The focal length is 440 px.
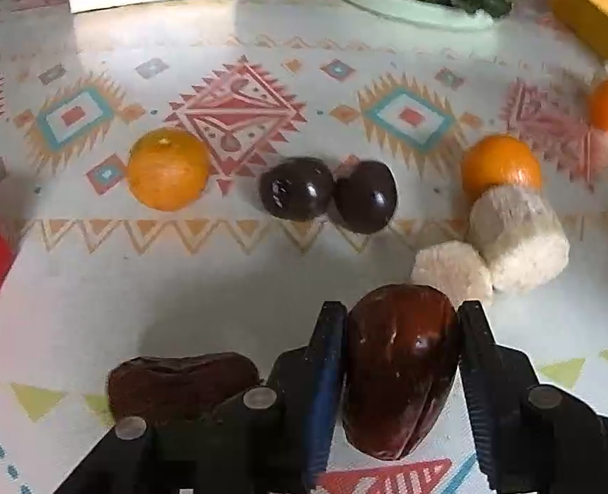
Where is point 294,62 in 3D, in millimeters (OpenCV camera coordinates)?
(-9, -107, 243)

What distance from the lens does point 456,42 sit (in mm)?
280

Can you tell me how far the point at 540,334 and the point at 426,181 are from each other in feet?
0.276

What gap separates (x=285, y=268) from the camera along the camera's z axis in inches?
6.25

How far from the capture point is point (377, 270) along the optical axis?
160 mm

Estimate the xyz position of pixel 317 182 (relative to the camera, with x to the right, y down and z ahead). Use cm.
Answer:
(0.5, -2.3, 15.5)

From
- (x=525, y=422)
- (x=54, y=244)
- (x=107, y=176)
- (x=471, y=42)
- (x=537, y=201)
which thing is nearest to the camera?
(x=525, y=422)

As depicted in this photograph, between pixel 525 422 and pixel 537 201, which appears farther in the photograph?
pixel 537 201

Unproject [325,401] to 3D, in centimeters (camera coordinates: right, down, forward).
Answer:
(0.3, 3.2, 8.9)

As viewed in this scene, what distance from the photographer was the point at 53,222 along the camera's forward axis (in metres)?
0.164

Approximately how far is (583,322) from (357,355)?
10.2 cm

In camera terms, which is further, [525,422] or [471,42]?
[471,42]

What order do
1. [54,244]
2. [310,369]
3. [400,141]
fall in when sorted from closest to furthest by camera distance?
[310,369]
[54,244]
[400,141]

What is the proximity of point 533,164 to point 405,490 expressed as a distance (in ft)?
0.426

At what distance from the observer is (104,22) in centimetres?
27.1

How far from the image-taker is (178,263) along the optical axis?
15.7 centimetres

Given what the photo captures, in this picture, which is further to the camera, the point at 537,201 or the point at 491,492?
the point at 537,201

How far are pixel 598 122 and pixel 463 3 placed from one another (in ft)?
0.414

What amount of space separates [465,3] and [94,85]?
0.253m

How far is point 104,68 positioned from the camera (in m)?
0.233

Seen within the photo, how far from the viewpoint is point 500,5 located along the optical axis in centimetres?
25.9

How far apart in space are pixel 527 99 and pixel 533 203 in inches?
5.73

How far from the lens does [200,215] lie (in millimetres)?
171
